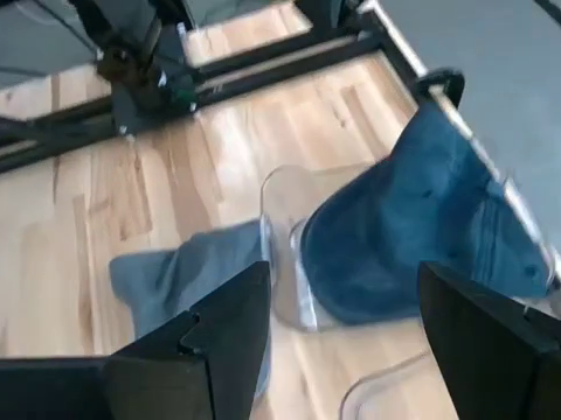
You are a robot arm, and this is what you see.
Q1. What distance is the surface at [403, 305] from the camera at? [cm] Answer in a sentence.
A1. Measured from the camera, the surface at [403, 305] is 33.7 cm away.

Q2. Please report the distance between the lens and the surface at [11, 102]. [cm] Answer in a sentence.
A2. The depth of the surface at [11, 102] is 68.3 cm.

Q3. Compared with the surface at [161, 308], is the surface at [504, 219] farther from the camera? Return a boolean.
A3. false

Q4. camera to the surface at [332, 151] distance pls
[cm] Answer in a sentence.
A4. In this image, the depth of the surface at [332, 151] is roughly 52.9 cm.

Q5. From the camera, how far is the surface at [180, 44]? [cm] Answer in a sentence.
A5. Measured from the camera, the surface at [180, 44] is 64.9 cm away.

Q6. Distance from the surface at [11, 102] to the surface at [180, 44]? [cm] Answer in a sentence.
A6. The vector from the surface at [180, 44] to the surface at [11, 102] has a length of 30.7 cm.

Q7. Estimate the distance from the camera to the surface at [364, 383]. [cm] Answer in a sentence.
A7. The depth of the surface at [364, 383] is 38.8 cm.

Q8. Between the surface at [403, 305] and the surface at [161, 308], how far is it? [cm] Answer in a sentence.
A8. Going straight from the surface at [161, 308] to the surface at [403, 305] covers 24.4 cm.

